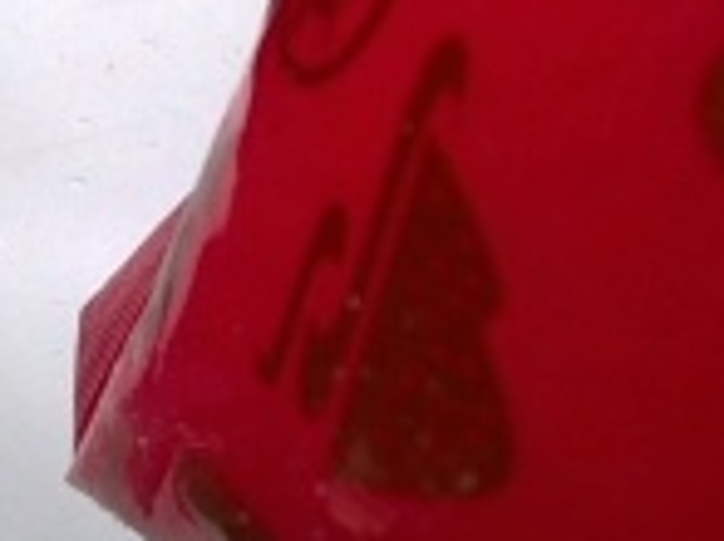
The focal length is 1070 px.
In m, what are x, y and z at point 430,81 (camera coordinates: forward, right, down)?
(0.057, 0.003, -0.010)

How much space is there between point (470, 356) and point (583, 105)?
0.014 meters

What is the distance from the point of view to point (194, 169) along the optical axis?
29.5cm

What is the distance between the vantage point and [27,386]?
8.86 inches

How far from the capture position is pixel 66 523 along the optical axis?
19.7cm

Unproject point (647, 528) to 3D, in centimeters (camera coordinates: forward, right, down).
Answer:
(5.4, 1.4, 1.3)

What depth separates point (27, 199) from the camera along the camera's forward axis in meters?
0.277

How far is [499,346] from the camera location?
0.056m

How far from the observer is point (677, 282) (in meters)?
0.051

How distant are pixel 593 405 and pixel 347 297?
1.6cm

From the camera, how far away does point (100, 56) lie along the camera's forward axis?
34.3 centimetres

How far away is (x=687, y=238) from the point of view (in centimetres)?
5.1

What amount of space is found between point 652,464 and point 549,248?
0.012m

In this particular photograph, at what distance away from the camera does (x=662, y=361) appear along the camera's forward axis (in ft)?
0.171

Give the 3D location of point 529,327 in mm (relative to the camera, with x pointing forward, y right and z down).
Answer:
(55, 8, 3)
